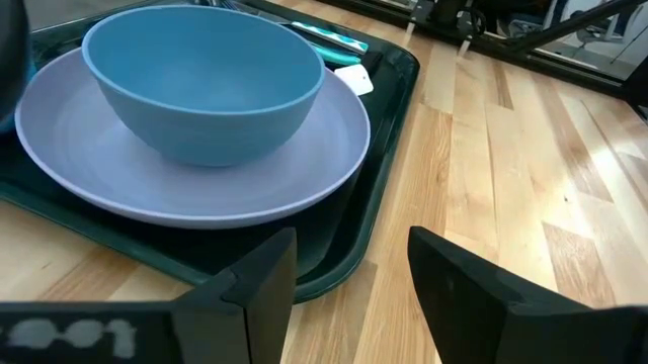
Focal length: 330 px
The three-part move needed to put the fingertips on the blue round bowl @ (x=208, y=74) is 115 mm to the left, 49 mm up and 207 mm forward.
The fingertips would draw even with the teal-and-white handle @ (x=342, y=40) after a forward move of 407 mm.
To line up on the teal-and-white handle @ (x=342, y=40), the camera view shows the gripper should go up.
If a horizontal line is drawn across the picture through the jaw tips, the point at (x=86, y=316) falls below it.
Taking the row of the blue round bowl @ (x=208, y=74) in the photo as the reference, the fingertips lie below it.
